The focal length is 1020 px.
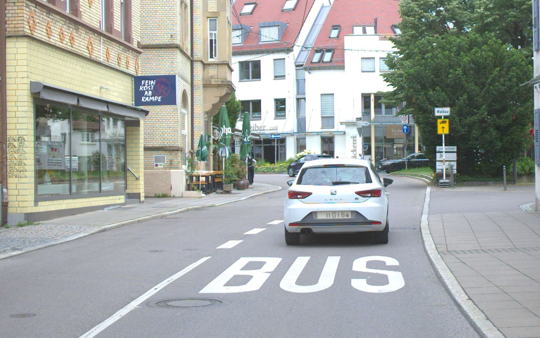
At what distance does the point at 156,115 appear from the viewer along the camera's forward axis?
31.7 metres

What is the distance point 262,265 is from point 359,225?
2.23m

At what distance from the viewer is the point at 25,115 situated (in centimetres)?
2206

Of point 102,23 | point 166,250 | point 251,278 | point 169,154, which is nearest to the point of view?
point 251,278

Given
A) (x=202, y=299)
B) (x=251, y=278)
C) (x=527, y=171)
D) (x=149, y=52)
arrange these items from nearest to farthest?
1. (x=202, y=299)
2. (x=251, y=278)
3. (x=149, y=52)
4. (x=527, y=171)

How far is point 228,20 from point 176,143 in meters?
7.93

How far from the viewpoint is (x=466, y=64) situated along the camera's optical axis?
41275 millimetres

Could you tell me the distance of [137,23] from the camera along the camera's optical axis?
31097 mm

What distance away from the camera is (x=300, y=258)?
15230 millimetres

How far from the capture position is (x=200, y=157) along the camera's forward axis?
1491 inches

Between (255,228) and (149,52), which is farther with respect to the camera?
(149,52)

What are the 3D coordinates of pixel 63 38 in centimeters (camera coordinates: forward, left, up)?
(2408, 485, 305)

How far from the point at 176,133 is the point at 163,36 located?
3617 mm

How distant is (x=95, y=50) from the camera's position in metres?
26.5

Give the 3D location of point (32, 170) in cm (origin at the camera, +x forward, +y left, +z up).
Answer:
(2204, 510, -4)

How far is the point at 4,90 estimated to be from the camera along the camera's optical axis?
22142mm

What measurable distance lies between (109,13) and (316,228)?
45.1 feet

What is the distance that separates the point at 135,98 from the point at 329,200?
49.6ft

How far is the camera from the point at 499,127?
4090 cm

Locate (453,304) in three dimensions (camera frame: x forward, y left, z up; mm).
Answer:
(10577, -1901, -1394)

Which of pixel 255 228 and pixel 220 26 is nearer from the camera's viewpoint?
pixel 255 228

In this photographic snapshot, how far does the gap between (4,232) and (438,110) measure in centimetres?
2429

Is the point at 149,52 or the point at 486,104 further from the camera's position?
the point at 486,104
